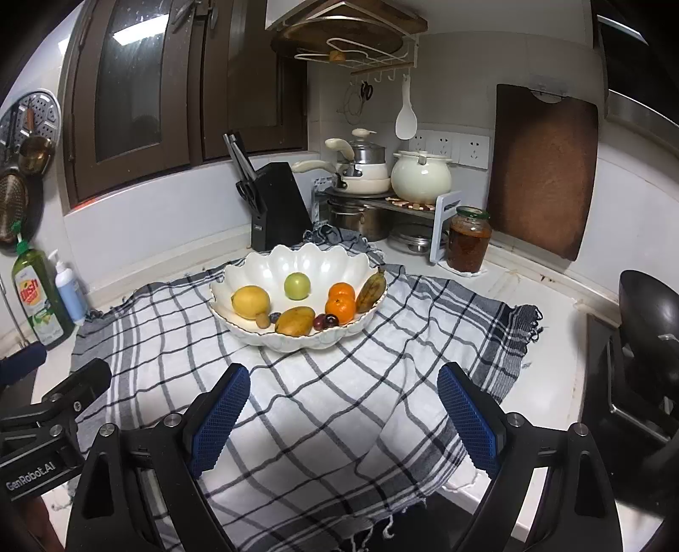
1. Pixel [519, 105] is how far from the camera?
~15.3 in
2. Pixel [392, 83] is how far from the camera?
~21.5 in
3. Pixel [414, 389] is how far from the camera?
~11.9 in
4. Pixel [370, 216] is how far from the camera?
~27.3 in
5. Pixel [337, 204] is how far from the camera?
~28.0 in
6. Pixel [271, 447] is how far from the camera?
~9.2 in
